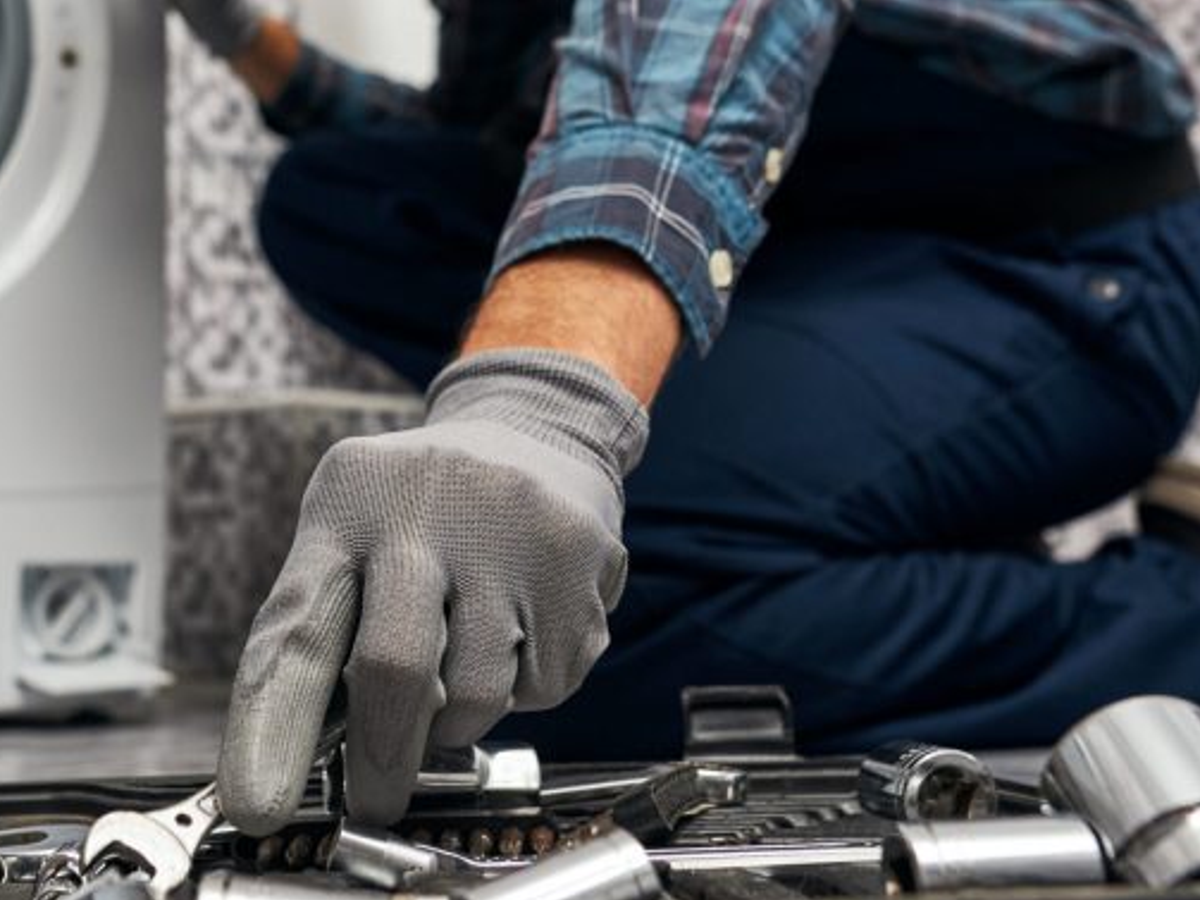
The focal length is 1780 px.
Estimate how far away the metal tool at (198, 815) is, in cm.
62.7
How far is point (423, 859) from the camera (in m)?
0.609
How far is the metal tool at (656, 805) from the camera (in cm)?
69.3
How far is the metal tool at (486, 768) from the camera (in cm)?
71.2
